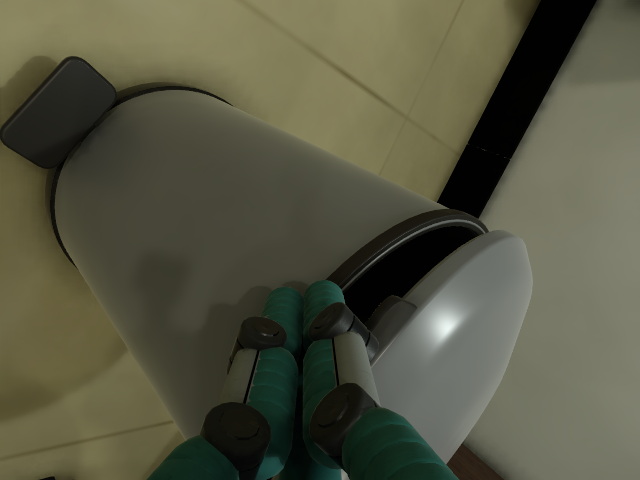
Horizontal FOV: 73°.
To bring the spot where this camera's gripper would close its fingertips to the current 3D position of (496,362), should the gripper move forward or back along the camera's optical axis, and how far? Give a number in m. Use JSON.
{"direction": "forward", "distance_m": 0.070}

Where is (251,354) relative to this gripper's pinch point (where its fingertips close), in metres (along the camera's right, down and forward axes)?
(-0.014, 0.001, -0.042)

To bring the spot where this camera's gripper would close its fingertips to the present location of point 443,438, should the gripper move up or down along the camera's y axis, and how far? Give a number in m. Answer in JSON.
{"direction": "down", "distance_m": 0.069}

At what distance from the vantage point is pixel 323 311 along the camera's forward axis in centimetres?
13.4

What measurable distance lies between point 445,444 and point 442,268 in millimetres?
98

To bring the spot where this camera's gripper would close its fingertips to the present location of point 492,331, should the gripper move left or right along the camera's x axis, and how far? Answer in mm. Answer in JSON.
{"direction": "right", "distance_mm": 92}

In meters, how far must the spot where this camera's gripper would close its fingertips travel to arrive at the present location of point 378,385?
0.042

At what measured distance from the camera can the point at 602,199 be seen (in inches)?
29.80

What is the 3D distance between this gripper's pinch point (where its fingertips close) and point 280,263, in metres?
0.062

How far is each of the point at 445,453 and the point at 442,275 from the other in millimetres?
114

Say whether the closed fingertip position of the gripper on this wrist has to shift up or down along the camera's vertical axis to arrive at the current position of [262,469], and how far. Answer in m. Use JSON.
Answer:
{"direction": "down", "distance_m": 0.019}

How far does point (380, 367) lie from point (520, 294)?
0.108 meters

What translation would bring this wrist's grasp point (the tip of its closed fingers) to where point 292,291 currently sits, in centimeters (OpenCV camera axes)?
(-0.5, -1.1, 0.2)

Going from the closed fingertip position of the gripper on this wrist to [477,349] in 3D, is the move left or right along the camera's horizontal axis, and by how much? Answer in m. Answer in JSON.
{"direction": "right", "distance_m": 0.081}

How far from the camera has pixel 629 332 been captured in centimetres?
70.9

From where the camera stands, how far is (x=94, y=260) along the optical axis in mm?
333

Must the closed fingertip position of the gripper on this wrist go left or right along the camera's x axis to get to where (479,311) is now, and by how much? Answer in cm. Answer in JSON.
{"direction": "right", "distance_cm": 7.9}

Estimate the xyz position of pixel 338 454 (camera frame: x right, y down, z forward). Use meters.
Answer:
(0.004, 0.043, 0.086)

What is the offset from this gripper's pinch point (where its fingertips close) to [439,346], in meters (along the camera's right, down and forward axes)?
(0.057, 0.014, 0.021)

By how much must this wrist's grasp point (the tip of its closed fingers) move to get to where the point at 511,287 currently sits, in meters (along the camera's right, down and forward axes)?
(0.104, -0.007, 0.056)
